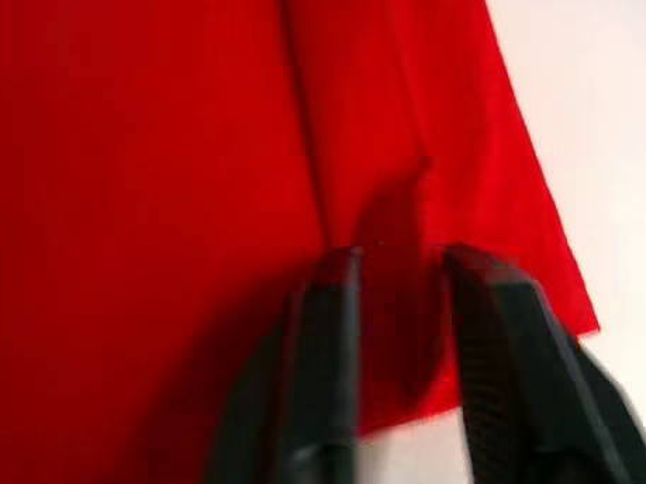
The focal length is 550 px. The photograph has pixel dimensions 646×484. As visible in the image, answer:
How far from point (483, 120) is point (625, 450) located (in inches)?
3.49

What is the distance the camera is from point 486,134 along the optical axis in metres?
0.128

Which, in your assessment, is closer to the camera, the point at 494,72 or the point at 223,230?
the point at 223,230

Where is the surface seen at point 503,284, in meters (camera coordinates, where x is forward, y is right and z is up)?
(0.072, 0.024, -0.006)

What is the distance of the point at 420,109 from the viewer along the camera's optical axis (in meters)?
0.123

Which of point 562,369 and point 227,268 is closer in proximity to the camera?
point 562,369

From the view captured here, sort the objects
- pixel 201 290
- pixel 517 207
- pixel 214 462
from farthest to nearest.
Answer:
pixel 517 207
pixel 201 290
pixel 214 462

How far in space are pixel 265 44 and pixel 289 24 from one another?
1.0 cm

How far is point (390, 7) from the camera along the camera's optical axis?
12.9 centimetres

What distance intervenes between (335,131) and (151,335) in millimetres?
57

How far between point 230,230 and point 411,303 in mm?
34

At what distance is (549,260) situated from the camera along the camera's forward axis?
0.408 feet

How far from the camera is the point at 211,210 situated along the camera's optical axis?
99 mm

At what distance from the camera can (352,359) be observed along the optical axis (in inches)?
2.62

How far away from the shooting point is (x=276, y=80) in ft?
0.398

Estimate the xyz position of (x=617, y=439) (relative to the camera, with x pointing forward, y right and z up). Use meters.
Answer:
(0.059, 0.033, -0.022)

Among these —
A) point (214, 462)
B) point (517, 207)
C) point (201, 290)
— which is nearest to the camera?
point (214, 462)

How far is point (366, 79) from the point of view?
0.394 ft

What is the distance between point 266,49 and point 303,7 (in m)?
0.016

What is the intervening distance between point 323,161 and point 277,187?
0.012 m

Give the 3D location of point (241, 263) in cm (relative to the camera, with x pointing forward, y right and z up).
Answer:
(9.7, -1.4, -0.4)

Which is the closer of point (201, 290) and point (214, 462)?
point (214, 462)

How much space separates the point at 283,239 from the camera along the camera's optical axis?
0.104 m
